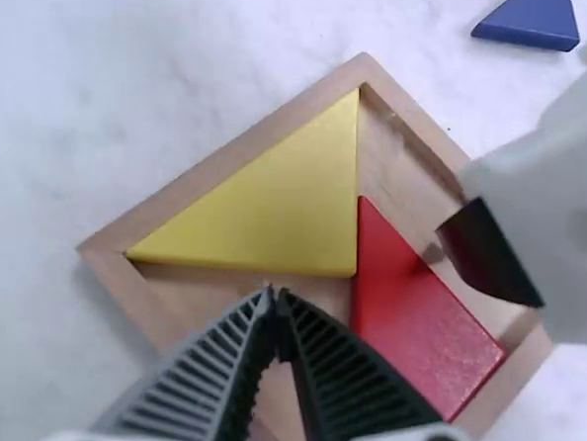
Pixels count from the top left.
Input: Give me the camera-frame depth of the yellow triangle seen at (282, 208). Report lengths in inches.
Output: 5.6 inches
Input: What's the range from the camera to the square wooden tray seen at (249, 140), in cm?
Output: 14.6 centimeters
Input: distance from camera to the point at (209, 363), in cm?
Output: 10.0 centimeters
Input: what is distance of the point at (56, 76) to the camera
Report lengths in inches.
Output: 5.6 inches
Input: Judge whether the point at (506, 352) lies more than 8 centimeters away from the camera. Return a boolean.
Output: True
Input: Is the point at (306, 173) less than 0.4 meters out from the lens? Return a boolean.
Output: True
